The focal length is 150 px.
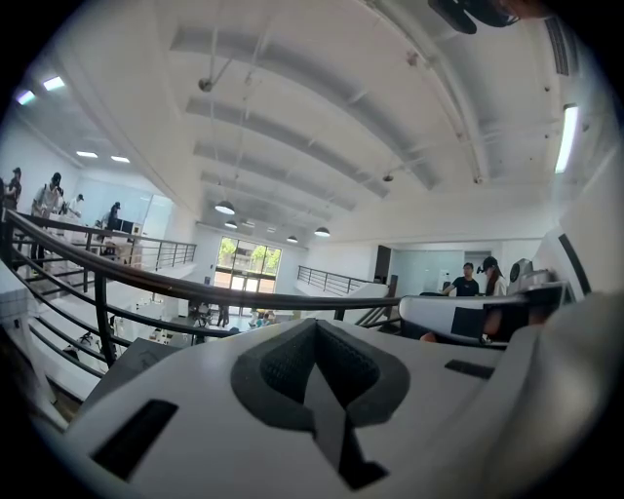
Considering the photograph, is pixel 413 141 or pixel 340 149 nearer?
pixel 413 141

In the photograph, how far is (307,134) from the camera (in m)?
2.738

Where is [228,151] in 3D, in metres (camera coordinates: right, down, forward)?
(-2.295, -2.607, 3.246)

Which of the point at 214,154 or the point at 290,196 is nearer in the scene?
the point at 214,154

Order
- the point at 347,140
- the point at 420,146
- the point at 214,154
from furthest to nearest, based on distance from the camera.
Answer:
the point at 214,154 → the point at 347,140 → the point at 420,146

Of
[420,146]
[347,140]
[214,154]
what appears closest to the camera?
[420,146]

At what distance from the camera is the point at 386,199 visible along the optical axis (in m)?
4.502

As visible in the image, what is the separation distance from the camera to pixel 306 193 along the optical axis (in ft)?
15.989

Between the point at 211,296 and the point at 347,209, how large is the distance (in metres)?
5.448

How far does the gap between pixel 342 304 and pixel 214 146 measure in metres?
4.570

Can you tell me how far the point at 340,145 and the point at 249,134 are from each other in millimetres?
2116

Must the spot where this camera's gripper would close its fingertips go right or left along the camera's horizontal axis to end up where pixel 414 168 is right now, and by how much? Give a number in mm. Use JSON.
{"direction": "right", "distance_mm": 2354}

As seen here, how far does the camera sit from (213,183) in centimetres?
428.5

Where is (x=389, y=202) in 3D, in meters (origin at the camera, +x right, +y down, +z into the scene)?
(2.531, -1.519, 4.485)

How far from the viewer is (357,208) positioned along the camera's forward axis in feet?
18.167

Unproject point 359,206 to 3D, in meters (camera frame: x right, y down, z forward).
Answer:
(1.771, -1.615, 5.458)

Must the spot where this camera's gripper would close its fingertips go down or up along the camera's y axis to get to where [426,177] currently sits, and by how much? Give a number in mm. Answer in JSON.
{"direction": "up", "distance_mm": 1816}

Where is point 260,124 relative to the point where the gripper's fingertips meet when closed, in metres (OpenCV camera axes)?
(-1.121, -2.667, 2.365)

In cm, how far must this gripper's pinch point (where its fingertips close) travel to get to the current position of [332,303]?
85.4

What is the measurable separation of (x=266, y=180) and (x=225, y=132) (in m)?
1.965

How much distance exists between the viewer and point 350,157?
323.3 centimetres

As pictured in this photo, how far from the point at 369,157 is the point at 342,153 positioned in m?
0.637

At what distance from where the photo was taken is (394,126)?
1.981 m

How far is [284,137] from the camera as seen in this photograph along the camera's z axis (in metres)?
2.773

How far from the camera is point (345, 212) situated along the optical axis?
19.202 ft

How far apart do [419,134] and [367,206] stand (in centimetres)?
327.9

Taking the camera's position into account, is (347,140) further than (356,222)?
No
